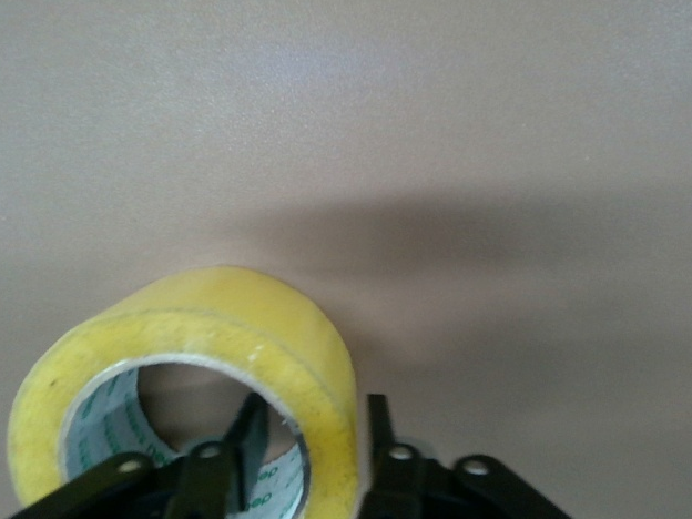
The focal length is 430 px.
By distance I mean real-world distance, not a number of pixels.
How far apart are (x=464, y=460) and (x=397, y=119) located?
117 millimetres

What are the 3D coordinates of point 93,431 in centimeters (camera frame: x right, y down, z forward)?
(-8.8, 6.0, 14.8)

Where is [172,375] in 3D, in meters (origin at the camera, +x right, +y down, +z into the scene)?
(-0.075, 0.050, 0.183)

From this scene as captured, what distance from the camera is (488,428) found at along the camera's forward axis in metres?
0.185

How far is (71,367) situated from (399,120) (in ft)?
0.444

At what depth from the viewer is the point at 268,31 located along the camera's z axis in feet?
0.512

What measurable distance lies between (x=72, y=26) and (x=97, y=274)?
0.094m

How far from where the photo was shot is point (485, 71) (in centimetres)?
15.7

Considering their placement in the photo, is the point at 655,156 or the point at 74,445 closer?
the point at 74,445

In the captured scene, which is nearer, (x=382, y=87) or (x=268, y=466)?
(x=382, y=87)

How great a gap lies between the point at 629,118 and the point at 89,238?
0.215m

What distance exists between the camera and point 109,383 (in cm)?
15.8

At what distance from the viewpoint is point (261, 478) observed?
17.5 cm

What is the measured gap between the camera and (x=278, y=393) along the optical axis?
0.126 m

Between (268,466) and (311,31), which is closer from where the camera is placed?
(311,31)

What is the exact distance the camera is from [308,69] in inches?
6.23

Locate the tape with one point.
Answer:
(190, 373)

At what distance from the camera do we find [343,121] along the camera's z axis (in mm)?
162
